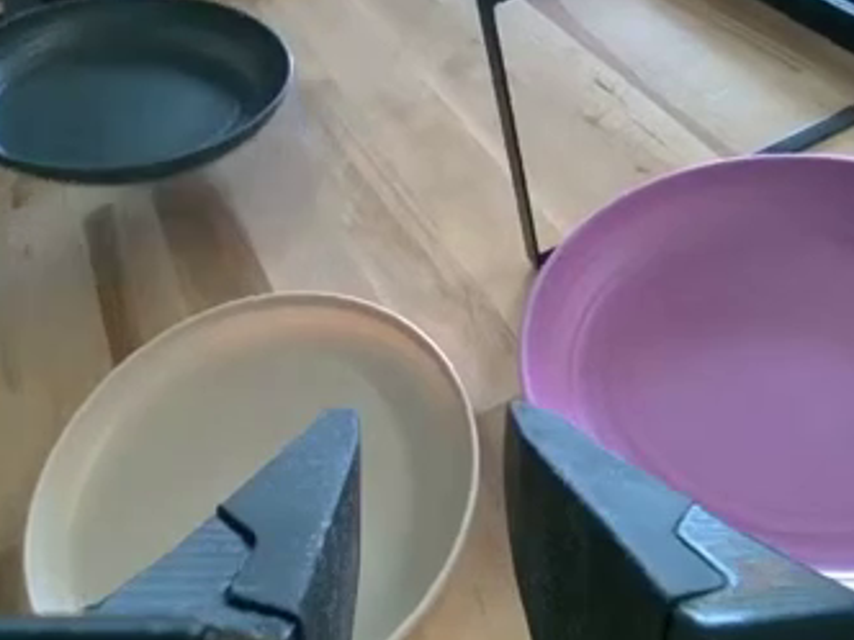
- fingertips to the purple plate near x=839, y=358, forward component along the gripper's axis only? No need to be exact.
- 189 mm ahead.
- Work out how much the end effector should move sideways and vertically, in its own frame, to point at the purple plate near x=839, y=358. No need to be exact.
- Move 172 mm right and 75 mm down.
